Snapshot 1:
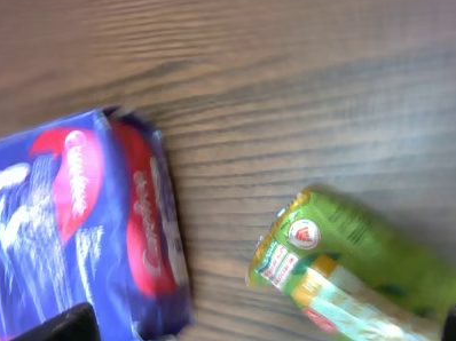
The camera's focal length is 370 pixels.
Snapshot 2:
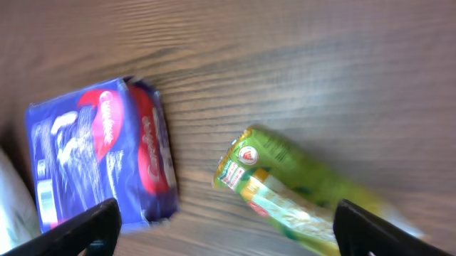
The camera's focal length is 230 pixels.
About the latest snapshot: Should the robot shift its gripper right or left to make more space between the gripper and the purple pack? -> right
